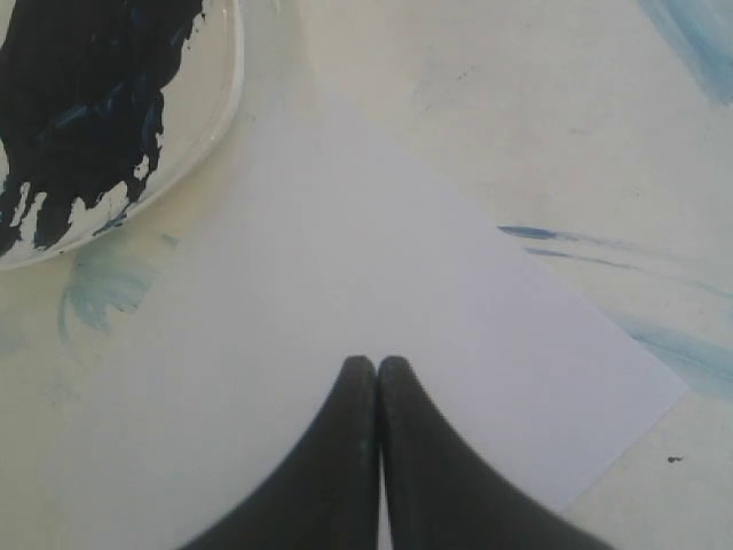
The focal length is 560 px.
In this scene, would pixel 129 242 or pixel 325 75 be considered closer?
pixel 325 75

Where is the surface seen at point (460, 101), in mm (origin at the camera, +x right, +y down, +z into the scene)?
(36, -55, 212)

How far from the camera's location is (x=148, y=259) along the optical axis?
29.1cm

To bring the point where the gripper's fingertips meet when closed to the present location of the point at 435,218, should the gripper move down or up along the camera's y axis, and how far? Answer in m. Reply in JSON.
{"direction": "up", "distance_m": 0.046}

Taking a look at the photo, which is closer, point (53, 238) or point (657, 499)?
point (657, 499)

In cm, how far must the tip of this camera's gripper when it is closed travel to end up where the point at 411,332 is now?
9.9

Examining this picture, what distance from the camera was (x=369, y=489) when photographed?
7.4 centimetres

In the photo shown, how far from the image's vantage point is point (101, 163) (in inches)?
11.93

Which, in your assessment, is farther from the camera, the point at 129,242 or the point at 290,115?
the point at 129,242

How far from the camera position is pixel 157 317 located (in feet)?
0.94

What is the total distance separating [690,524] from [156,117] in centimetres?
27.5

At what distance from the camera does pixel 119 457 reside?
0.966 ft

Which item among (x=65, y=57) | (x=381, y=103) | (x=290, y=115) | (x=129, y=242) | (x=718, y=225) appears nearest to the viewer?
(x=718, y=225)

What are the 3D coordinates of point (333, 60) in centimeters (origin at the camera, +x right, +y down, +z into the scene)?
(-1.3, -8.0, 24.0)

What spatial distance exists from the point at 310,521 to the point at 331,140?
19.2 cm

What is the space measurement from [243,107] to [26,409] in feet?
0.74

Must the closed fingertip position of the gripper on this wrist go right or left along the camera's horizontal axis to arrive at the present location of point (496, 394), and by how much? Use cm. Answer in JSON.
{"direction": "right", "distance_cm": 4.5}

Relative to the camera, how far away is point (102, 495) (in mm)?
299

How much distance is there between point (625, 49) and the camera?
0.608ft

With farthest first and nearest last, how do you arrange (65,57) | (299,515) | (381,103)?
(65,57)
(381,103)
(299,515)

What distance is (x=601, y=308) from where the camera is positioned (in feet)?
0.61

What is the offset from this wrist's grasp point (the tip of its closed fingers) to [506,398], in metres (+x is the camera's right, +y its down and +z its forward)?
(0.048, 0.018, 0.079)

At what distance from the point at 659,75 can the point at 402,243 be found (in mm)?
103

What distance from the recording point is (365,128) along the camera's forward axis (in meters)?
0.23

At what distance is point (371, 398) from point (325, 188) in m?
0.15

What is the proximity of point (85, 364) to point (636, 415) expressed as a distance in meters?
0.27

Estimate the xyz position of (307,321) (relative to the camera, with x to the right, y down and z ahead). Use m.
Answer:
(-0.025, 0.031, 0.241)
